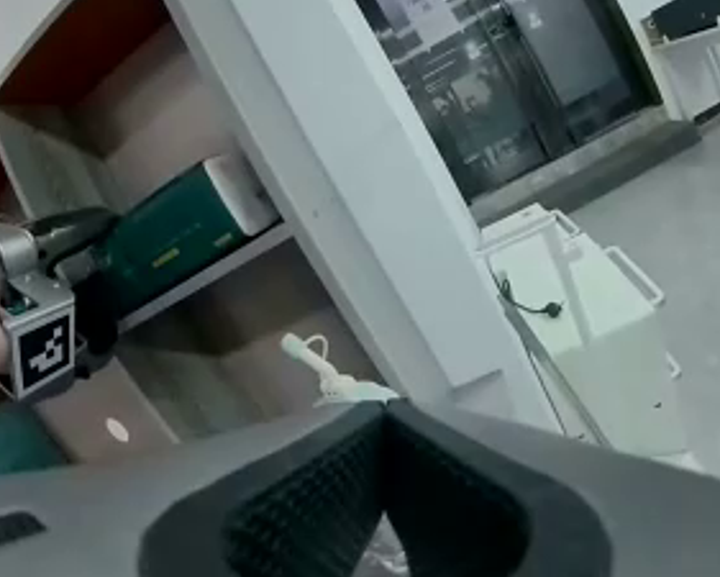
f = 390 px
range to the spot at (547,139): 2658 mm
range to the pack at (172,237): 295 mm
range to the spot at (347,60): 333 mm
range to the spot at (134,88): 378 mm
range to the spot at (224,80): 245 mm
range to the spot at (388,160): 366 mm
